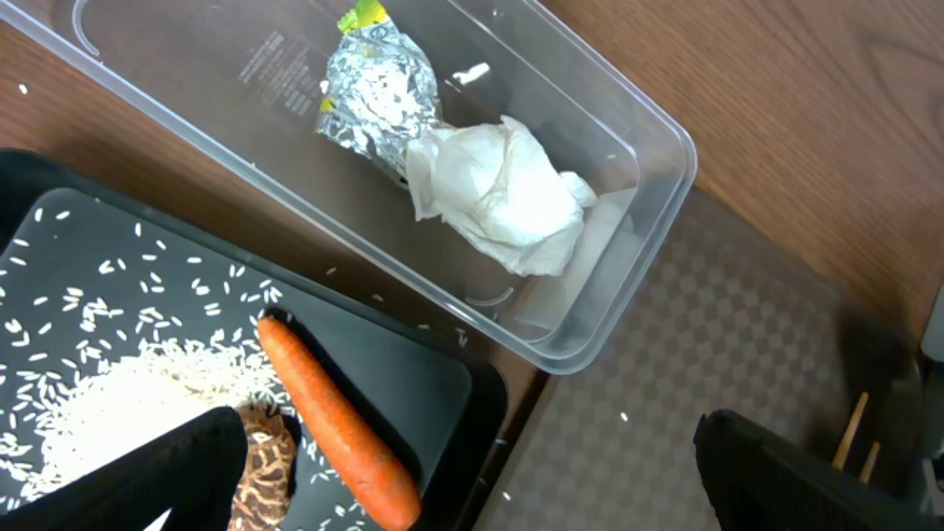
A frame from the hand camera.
(1) How far must the fingertips go to be at the black tray at (415, 378) in inches? No need to be exact.
Solution: 8
(2) Side of the carrot at (375, 477) with respect to the end effector: left or right?
Solution: left
(3) How far does the camera sit from the carrot at (375, 477) in inches? No need to be exact.
Solution: 10
(4) in gripper-cam coordinates, is the carrot at (375, 477) an up move or a down move?
Solution: down
